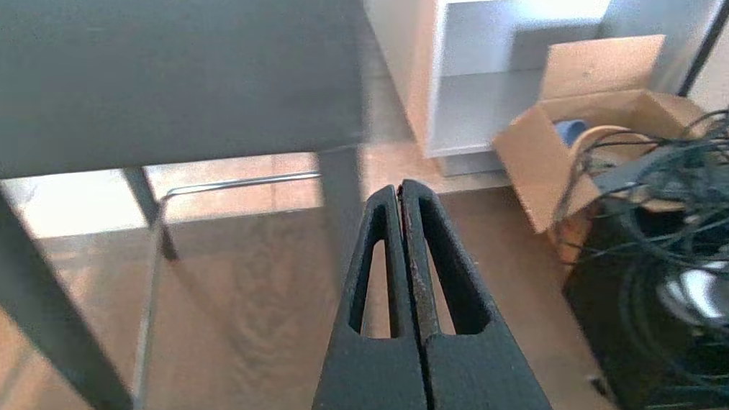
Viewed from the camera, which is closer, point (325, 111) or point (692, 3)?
point (325, 111)

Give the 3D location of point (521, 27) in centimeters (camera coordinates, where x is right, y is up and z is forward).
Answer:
(40.9, 46.2, 121.0)

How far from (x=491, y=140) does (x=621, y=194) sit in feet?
1.10

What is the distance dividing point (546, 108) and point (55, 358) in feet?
3.13

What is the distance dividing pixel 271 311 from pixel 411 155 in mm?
562

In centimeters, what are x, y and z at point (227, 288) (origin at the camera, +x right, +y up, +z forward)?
(-27.5, -16.9, 92.2)

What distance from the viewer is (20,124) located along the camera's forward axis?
327 millimetres

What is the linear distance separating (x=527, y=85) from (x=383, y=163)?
1.423 ft

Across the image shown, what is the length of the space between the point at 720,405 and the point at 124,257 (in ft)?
3.68

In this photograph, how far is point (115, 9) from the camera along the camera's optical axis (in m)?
0.28

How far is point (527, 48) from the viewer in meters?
1.25

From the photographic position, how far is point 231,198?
1.12 m

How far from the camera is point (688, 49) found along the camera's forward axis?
0.97 meters

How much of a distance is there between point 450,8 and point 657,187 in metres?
0.70

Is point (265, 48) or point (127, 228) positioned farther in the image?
point (127, 228)

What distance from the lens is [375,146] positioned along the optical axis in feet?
4.11

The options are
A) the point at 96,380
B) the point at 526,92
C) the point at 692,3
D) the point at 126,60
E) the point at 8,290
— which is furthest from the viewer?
the point at 526,92

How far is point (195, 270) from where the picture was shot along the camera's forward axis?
0.96m

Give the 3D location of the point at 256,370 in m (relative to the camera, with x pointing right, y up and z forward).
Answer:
(-0.187, -0.288, 0.794)

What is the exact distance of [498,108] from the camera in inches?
45.05

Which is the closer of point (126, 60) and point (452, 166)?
point (126, 60)

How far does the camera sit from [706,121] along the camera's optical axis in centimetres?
91.1

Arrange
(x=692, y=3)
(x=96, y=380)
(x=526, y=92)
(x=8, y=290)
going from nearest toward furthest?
(x=8, y=290)
(x=96, y=380)
(x=692, y=3)
(x=526, y=92)
